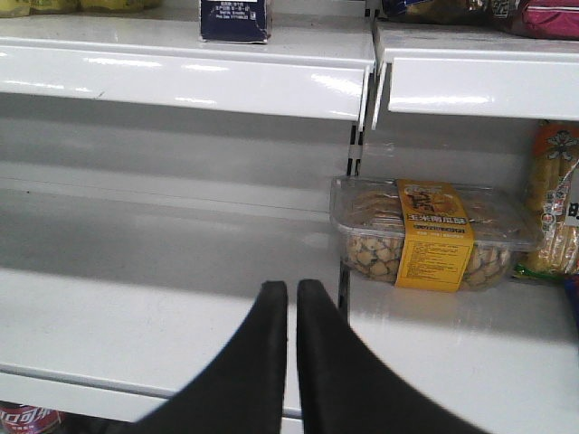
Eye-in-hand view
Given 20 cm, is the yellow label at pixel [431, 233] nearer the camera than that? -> no
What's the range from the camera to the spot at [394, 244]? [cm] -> 52.1
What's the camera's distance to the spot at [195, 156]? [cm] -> 68.4
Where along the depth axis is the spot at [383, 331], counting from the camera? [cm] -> 48.7
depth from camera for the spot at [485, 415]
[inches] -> 15.8
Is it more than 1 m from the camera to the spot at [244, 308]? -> no
